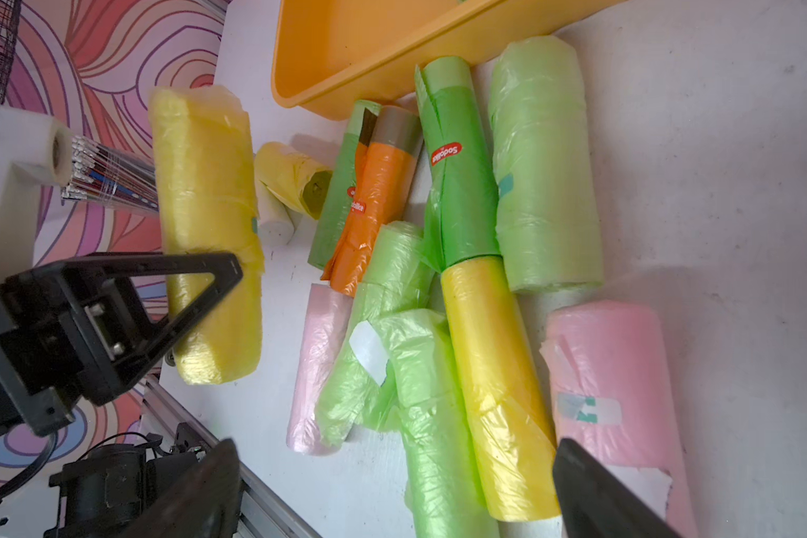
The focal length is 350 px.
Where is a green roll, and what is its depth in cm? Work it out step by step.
Location: (547, 213)
Opposite edges: (526, 39), (554, 290)
Size in pixels = sqrt((554 - 526)^2 + (290 - 39)^2) = 253 px
Real size ≈ 13.6 cm
Depth = focal length * real size / size in pixels = 350 * 13.6 / 253 = 18.8 cm
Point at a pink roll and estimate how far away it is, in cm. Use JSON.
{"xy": [330, 307], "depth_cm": 30.0}
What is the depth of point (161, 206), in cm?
21.3
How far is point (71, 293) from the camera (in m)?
0.166
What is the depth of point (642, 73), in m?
0.208
